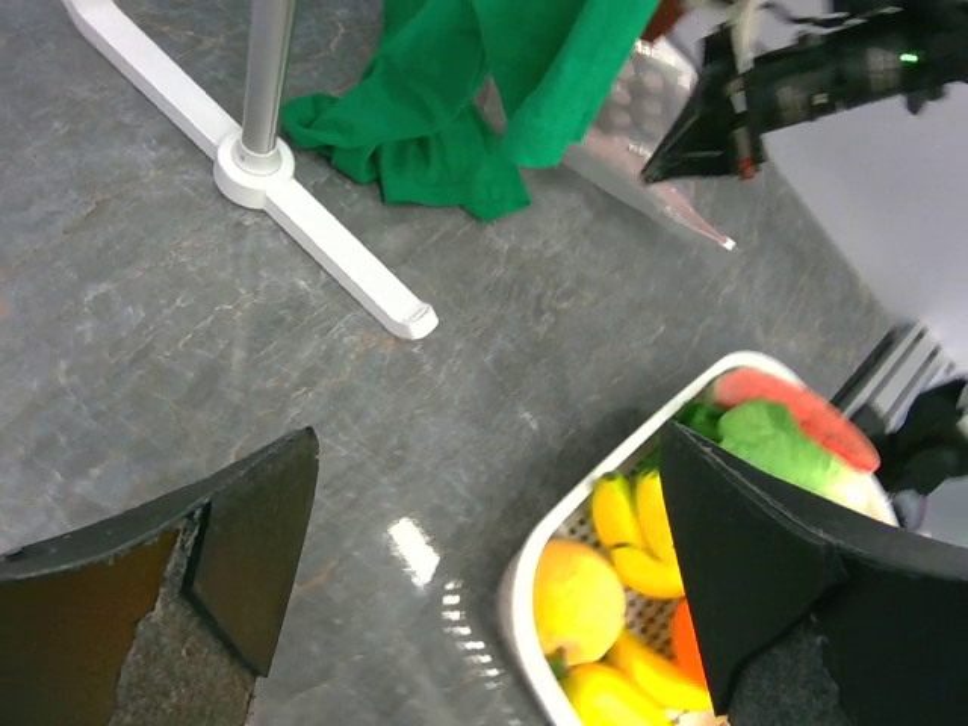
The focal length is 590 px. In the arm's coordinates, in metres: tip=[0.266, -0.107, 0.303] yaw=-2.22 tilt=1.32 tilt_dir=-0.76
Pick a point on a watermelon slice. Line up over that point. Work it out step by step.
Watermelon slice: at (737, 386)
Where the gripper would land: (321, 558)
Gap right in the picture ≈ 0.296 m
Gap up in the picture ≈ 0.133 m
Picture right, in the arm's axes = (cos(yaw), sin(yaw)) = (cos(-2.22), sin(-2.22)) = (-0.605, -0.797)
Picture up, in the arm's axes = (-sin(yaw), cos(yaw)) = (0.797, -0.605)
Move = gap right × picture right + gap up × picture up = 0.296 × (-0.605, -0.797) + 0.133 × (0.797, -0.605) = (-0.073, -0.316) m
New position = tip + move = (0.266, -0.107) + (-0.073, -0.316) = (0.193, -0.423) m
Distance to move = √((-0.073)² + (-0.316)²) = 0.324 m
Already lined up (within 0.02 m)? 0.324 ≥ 0.02, so no
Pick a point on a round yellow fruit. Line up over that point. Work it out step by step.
Round yellow fruit: at (580, 596)
Where the gripper would land: (321, 558)
Gap right in the picture ≈ 0.158 m
Gap up in the picture ≈ -0.024 m
Picture right, in the arm's axes = (cos(yaw), sin(yaw)) = (cos(-2.22), sin(-2.22)) = (-0.605, -0.797)
Picture up, in the arm's axes = (-sin(yaw), cos(yaw)) = (0.797, -0.605)
Move = gap right × picture right + gap up × picture up = 0.158 × (-0.605, -0.797) + (-0.024) × (0.797, -0.605) = (-0.115, -0.111) m
New position = tip + move = (0.266, -0.107) + (-0.115, -0.111) = (0.151, -0.218) m
Distance to move = √((-0.115)² + (-0.111)²) = 0.160 m
Already lined up (within 0.02 m)? 0.160 ≥ 0.02, so no
